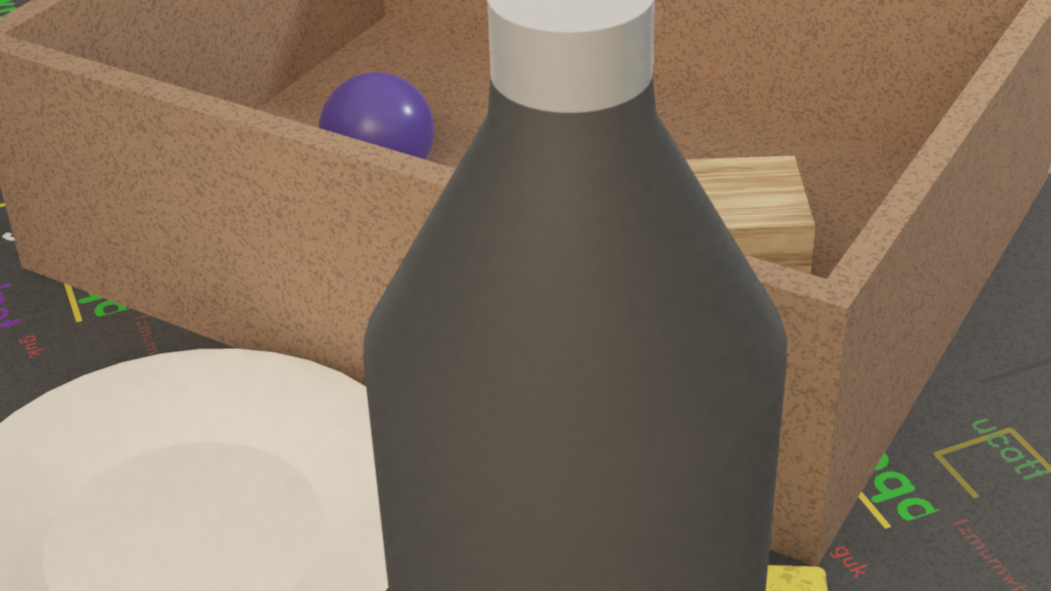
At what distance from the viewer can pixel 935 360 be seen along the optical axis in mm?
686

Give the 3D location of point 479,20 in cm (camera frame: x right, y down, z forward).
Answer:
(-2.6, -15.6, 92.1)

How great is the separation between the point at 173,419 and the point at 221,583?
9.3cm

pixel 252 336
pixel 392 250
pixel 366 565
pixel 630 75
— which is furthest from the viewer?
pixel 252 336

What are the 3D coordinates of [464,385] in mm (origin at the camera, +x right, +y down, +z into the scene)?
(-12, 17, 306)

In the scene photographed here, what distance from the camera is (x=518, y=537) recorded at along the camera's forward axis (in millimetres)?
313

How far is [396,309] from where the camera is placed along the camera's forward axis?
323 millimetres

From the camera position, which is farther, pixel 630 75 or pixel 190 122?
pixel 190 122

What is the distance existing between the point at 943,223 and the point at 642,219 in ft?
1.15

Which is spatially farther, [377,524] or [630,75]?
[377,524]

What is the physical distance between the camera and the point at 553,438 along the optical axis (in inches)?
11.87

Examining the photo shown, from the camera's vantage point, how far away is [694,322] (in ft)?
1.00

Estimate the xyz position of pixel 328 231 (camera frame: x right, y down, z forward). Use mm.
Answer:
(-78, -25, 638)

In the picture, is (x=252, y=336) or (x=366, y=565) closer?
(x=366, y=565)

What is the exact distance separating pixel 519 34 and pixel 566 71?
0.01 metres

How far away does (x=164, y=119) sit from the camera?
65.3 cm

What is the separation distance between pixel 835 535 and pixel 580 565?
316 mm

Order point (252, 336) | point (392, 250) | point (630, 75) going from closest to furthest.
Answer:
point (630, 75) < point (392, 250) < point (252, 336)

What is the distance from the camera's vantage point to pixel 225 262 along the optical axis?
683 mm

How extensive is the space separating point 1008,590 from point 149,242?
380 mm

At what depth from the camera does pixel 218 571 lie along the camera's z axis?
599 mm

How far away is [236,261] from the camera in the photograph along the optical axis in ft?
2.23

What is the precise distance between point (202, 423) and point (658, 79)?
34.3 cm
